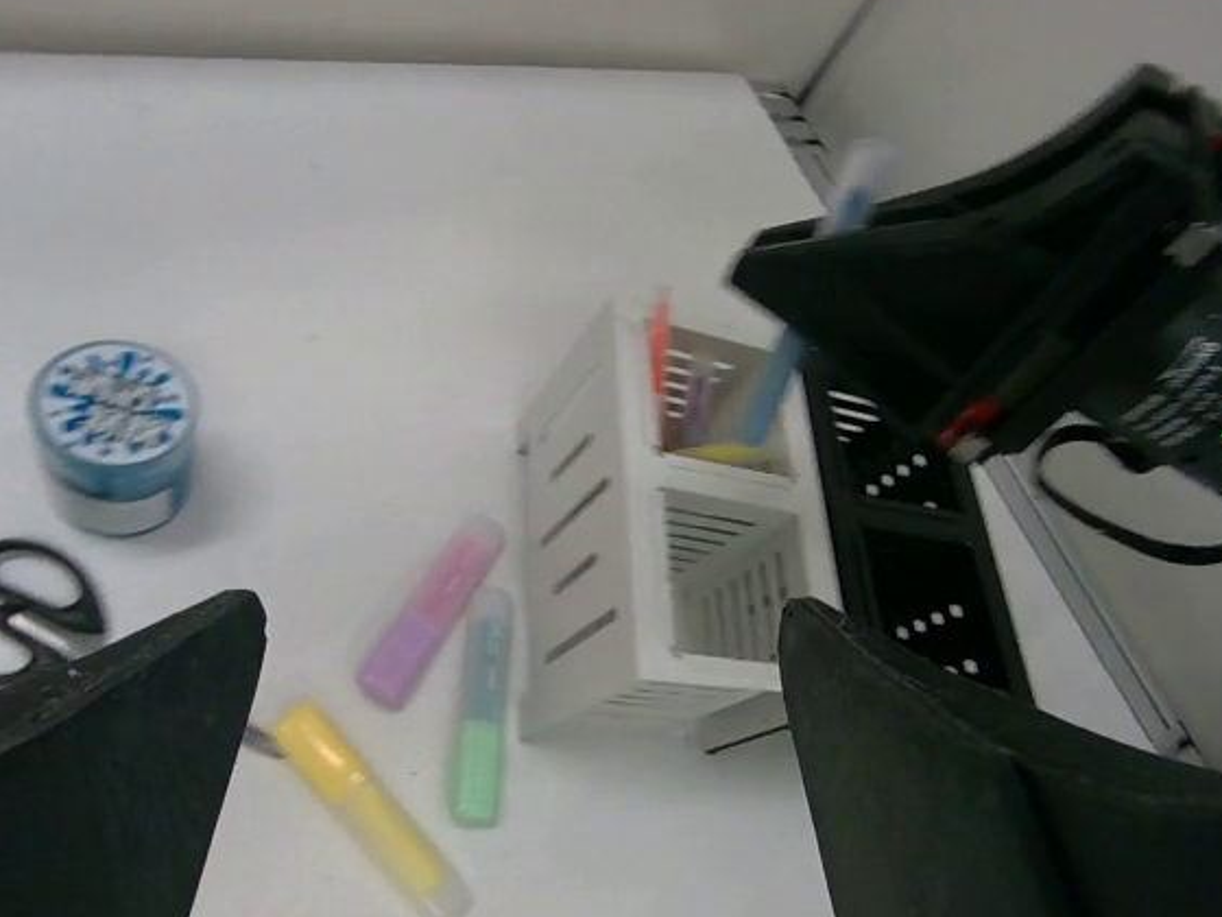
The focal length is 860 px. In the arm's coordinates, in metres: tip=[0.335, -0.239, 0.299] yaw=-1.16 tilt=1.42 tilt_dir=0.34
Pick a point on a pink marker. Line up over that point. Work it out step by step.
Pink marker: at (393, 669)
Where the gripper would land: (281, 841)
Error right in the picture ~ 0.037 m
Error up in the picture ~ 0.079 m
Picture right, in the arm's axes = (cos(yaw), sin(yaw)) = (cos(-1.16), sin(-1.16)) = (0.399, -0.917)
Picture up, in the arm's axes = (-sin(yaw), cos(yaw)) = (0.917, 0.399)
Move = error right * picture right + error up * picture up = 0.037 * (0.399, -0.917) + 0.079 * (0.917, 0.399) = (0.087, -0.002) m
New position = tip + move = (0.335, -0.239) + (0.087, -0.002) = (0.422, -0.241) m
Distance to move = sqrt(0.087**2 + (-0.002)**2) = 0.087 m
Already lined up (within 0.02 m)? 0.087 >= 0.02, so no
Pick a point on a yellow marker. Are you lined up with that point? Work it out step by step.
Yellow marker: at (310, 741)
Where the gripper would land: (281, 841)
Error right in the picture ~ 0.005 m
Error up in the picture ~ 0.041 m
Picture right, in the arm's axes = (cos(yaw), sin(yaw)) = (cos(-1.16), sin(-1.16)) = (0.399, -0.917)
Picture up, in the arm's axes = (-sin(yaw), cos(yaw)) = (0.917, 0.399)
Move = error right * picture right + error up * picture up = 0.005 * (0.399, -0.917) + 0.041 * (0.917, 0.399) = (0.040, 0.012) m
New position = tip + move = (0.335, -0.239) + (0.040, 0.012) = (0.375, -0.227) m
Distance to move = sqrt(0.040**2 + 0.012**2) = 0.042 m
Lined up (within 0.02 m)? 0.042 >= 0.02, so no
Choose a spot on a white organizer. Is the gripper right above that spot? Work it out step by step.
White organizer: at (631, 614)
Where the gripper would land: (281, 841)
Error right in the picture ~ 0.106 m
Error up in the picture ~ 0.076 m
Picture right, in the arm's axes = (cos(yaw), sin(yaw)) = (cos(-1.16), sin(-1.16)) = (0.399, -0.917)
Picture up, in the arm's axes = (-sin(yaw), cos(yaw)) = (0.917, 0.399)
Move = error right * picture right + error up * picture up = 0.106 * (0.399, -0.917) + 0.076 * (0.917, 0.399) = (0.112, -0.067) m
New position = tip + move = (0.335, -0.239) + (0.112, -0.067) = (0.447, -0.306) m
Distance to move = sqrt(0.112**2 + (-0.067)**2) = 0.131 m
Lined up (within 0.02 m)? 0.131 >= 0.02, so no
